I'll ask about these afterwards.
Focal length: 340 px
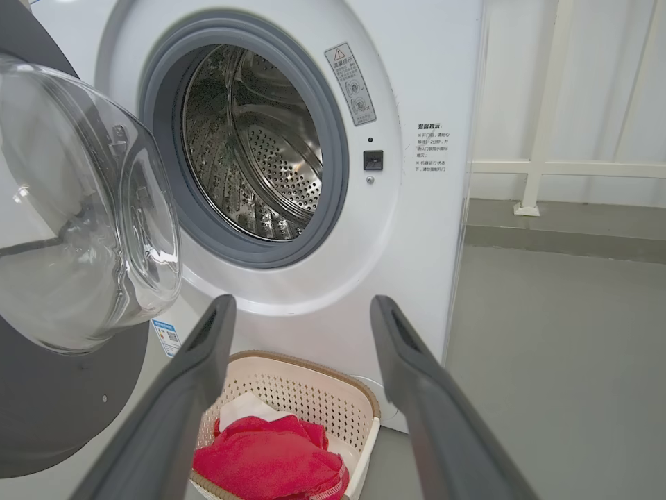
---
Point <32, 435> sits 212 millimetres from the camera.
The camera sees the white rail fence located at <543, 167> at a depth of 1158 millimetres.
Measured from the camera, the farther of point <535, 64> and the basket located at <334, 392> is point <535, 64>.
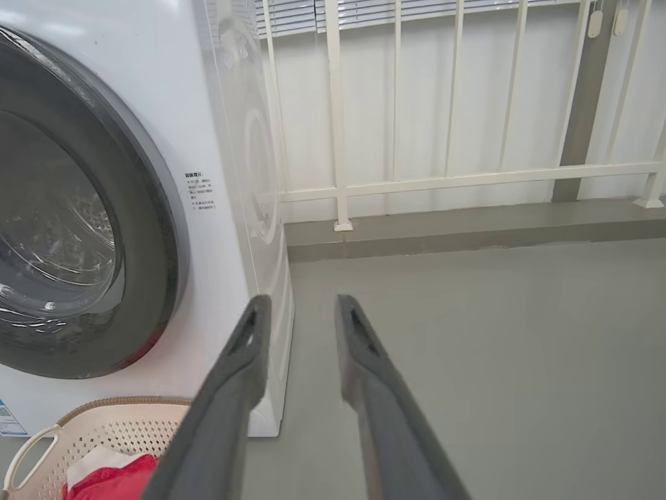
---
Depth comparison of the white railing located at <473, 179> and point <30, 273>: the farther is the white railing located at <473, 179>.
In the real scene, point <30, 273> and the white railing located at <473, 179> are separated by 1377 millimetres, point to point.
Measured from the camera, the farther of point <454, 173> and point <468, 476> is point <454, 173>.
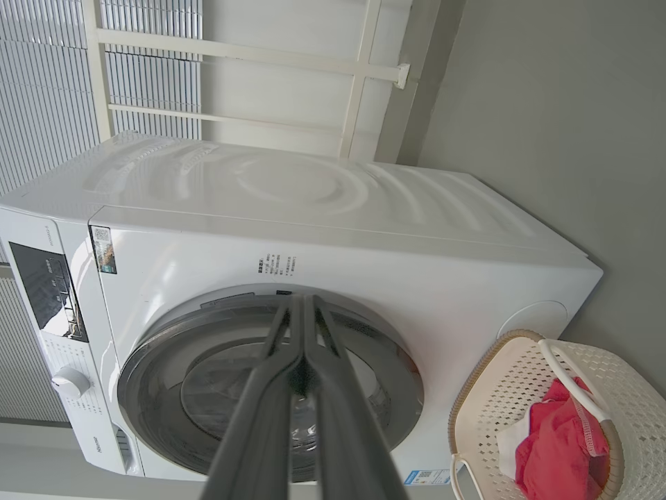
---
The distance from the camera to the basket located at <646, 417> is 372 millimetres.
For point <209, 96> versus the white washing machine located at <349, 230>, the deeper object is point <209, 96>.
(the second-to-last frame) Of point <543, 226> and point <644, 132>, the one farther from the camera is point <644, 132>.
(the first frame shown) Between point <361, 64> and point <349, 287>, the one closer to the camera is point <361, 64>.
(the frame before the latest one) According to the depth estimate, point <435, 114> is 1362 millimetres from the camera.
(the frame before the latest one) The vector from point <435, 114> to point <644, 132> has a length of 857 millimetres.
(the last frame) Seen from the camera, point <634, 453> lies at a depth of 336 millimetres.
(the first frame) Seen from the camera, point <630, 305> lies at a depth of 865 millimetres.
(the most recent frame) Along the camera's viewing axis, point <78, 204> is 394 millimetres out.
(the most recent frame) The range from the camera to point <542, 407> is 524 millimetres.
